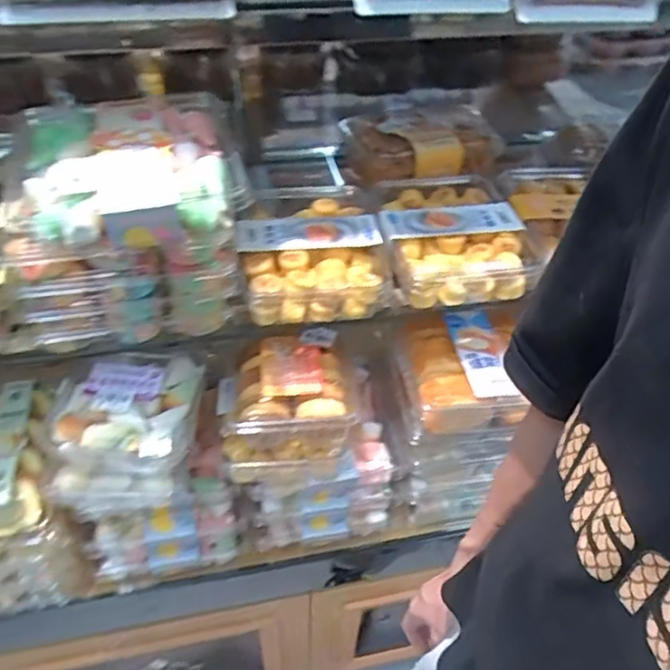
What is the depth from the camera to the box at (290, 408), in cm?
73.9
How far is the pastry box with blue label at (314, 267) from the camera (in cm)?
71.8
